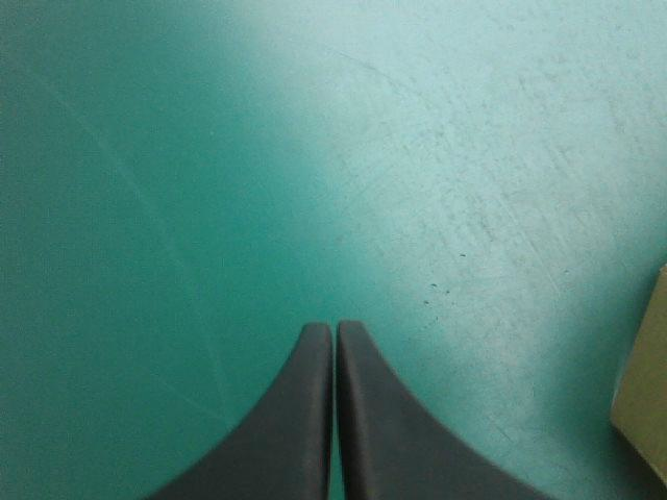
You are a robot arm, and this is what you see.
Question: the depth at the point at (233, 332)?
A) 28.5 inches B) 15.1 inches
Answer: B

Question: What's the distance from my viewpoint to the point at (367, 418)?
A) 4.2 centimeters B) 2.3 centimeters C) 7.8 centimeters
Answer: C

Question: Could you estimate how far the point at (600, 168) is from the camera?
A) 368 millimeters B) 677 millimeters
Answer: A

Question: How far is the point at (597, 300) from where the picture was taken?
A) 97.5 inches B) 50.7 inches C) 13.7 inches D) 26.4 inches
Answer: C

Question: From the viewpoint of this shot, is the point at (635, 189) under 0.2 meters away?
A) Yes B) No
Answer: B

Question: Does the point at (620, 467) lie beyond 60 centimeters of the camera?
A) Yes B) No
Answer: B

